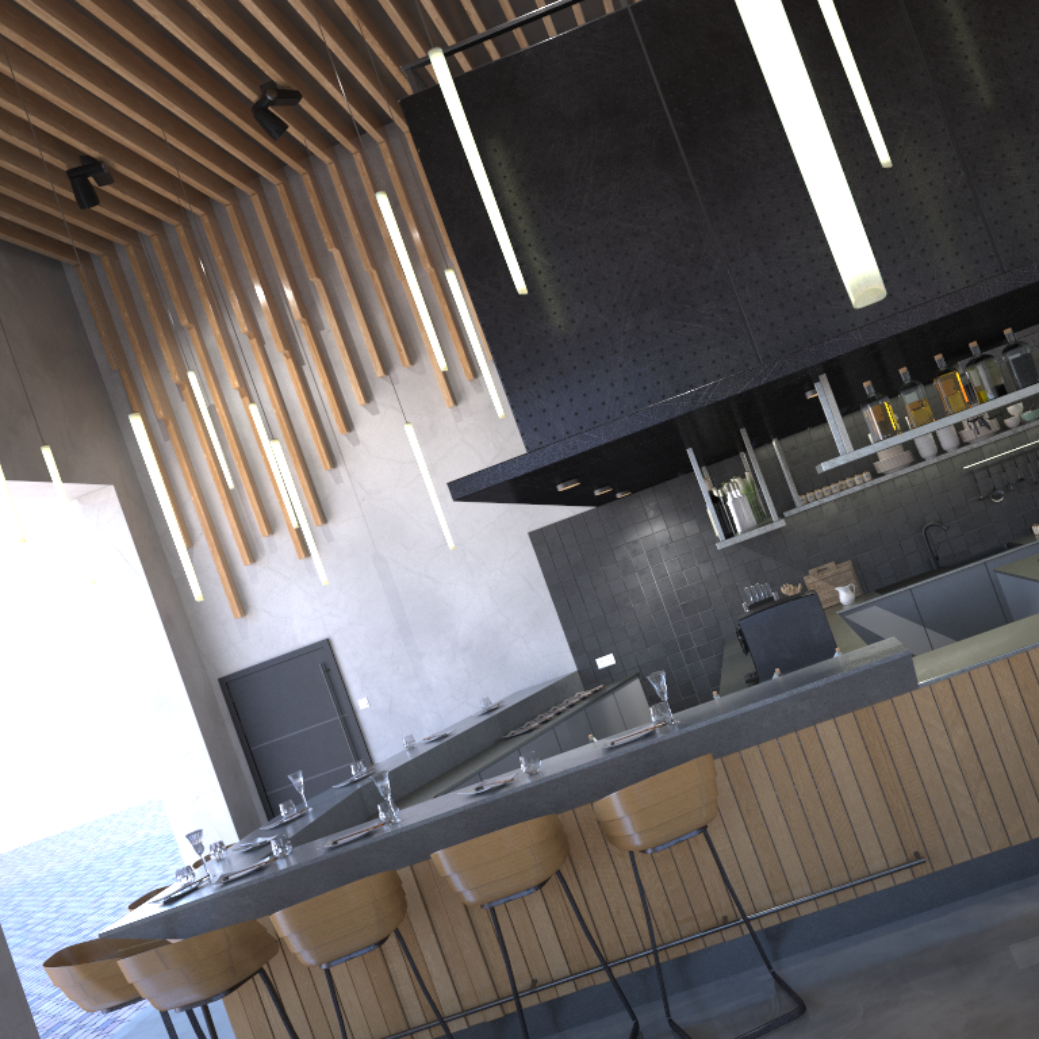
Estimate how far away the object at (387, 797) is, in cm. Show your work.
Endpoints: (375, 770), (398, 823)
Real size ≈ 25.2 cm
Apparent size = √((398 - 375)² + (823 - 770)²) = 58 px
Focal length ≈ 1200 px
Distance from the camera = focal length × real size / apparent size = 1200 × 25.2 / 58 = 521.4 cm
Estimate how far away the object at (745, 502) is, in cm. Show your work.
Endpoints: (734, 480), (750, 529)
Real size ≈ 33.2 cm
Apparent size = √((750 - 734)² + (529 - 480)²) = 52 px
Distance from the camera = focal length × real size / apparent size = 1200 × 33.2 / 52 = 766.2 cm
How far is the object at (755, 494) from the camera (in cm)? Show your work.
Endpoints: (746, 472), (764, 521)
Real size ≈ 39.2 cm
Apparent size = √((764 - 746)² + (521 - 472)²) = 52 px
Distance from the camera = focal length × real size / apparent size = 1200 × 39.2 / 52 = 904.6 cm
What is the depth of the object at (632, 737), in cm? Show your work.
Endpoints: (600, 746), (657, 726)
Real size ≈ 25.9 cm
Apparent size = √((657 - 600)² + (746 - 726)²) = 60 px
Distance from the camera = focal length × real size / apparent size = 1200 × 25.9 / 60 = 518.0 cm
